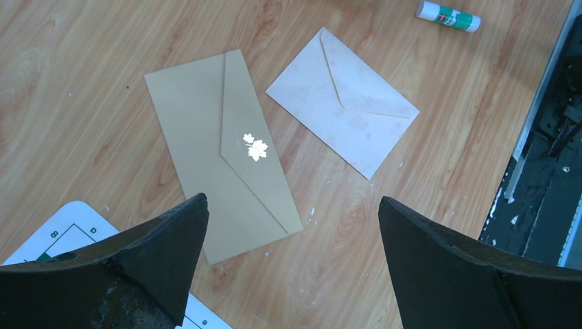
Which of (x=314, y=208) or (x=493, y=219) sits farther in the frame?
(x=493, y=219)

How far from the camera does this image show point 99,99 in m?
0.313

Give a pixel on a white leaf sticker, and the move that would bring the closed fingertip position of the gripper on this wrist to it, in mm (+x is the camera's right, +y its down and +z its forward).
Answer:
(255, 147), offset (-45, -41, 187)

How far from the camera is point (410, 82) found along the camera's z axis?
0.379 meters

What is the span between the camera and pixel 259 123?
1.114 feet

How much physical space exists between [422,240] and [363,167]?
26.2 cm

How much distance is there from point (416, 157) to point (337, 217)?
128 mm

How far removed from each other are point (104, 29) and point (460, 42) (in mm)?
438

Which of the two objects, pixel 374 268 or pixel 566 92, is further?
pixel 566 92

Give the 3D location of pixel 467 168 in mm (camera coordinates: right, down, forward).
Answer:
(222, 2, 384)

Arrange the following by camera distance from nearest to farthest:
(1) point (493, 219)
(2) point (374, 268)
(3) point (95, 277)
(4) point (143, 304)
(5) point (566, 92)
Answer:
(3) point (95, 277) → (4) point (143, 304) → (2) point (374, 268) → (1) point (493, 219) → (5) point (566, 92)

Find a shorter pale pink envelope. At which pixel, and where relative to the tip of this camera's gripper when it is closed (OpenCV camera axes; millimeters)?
[343,103], offset (58, -95, 209)

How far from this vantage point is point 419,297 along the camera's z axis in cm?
10.2

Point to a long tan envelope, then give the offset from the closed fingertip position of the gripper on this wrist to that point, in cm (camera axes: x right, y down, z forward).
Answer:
(223, 147), offset (-8.0, -3.9, 18.0)

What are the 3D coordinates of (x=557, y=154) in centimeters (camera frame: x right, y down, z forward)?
(36.1, -1.8, 40.5)

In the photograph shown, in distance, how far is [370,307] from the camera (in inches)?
13.66

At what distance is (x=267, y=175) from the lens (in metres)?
0.336

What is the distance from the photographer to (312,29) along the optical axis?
0.361m

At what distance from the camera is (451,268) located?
0.270ft

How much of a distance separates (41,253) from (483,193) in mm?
510
